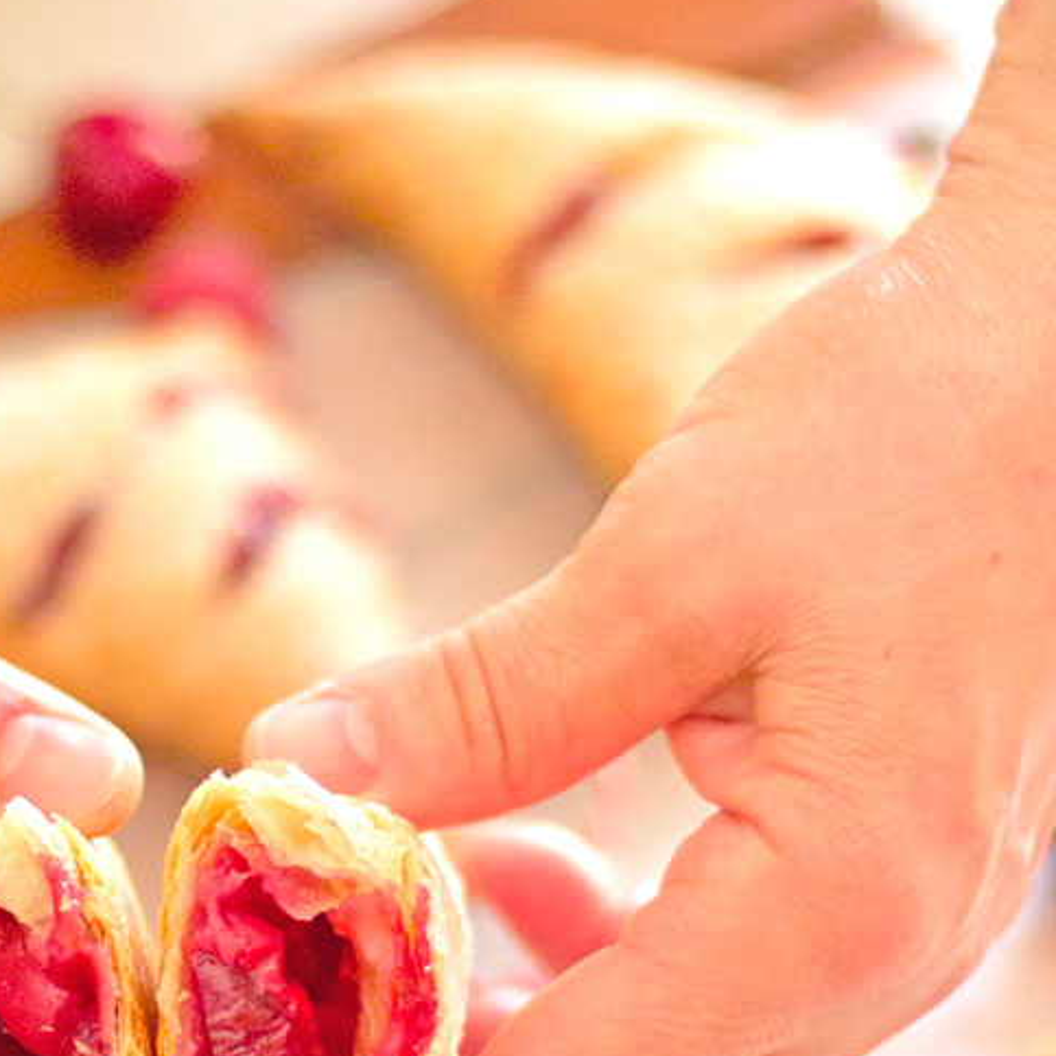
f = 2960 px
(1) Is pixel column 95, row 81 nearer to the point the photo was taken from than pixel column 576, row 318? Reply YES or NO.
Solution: NO
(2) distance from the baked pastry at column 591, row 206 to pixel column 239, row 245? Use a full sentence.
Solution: A string stretched from the baked pastry at column 591, row 206 to pixel column 239, row 245 would measure 73 mm.
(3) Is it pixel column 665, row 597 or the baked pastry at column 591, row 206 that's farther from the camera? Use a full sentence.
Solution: Depth comparison of pixel column 665, row 597 and the baked pastry at column 591, row 206: the farther is the baked pastry at column 591, row 206.
